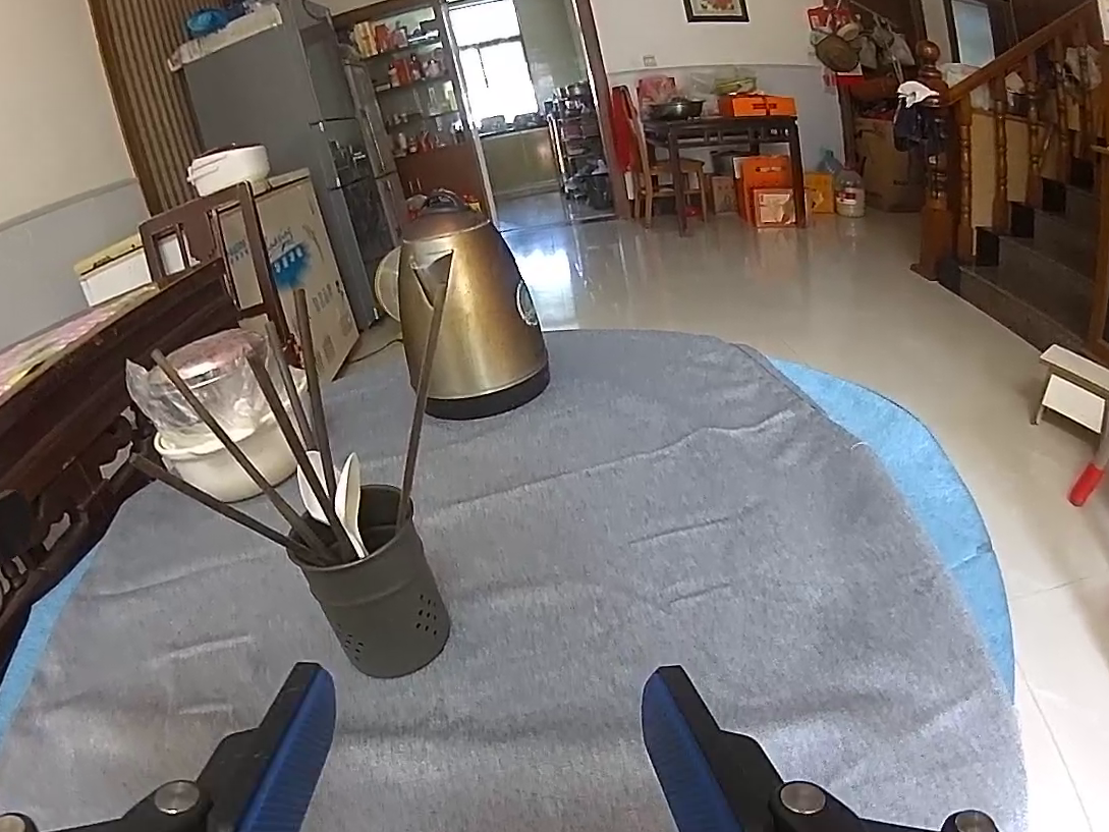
Question: Camera-wise, the grey perforated utensil cup or the brass kettle, which is closer?
Answer: It's the grey perforated utensil cup.

Question: Is the breadth of the brass kettle smaller than 200 mm? True or false?
Answer: true

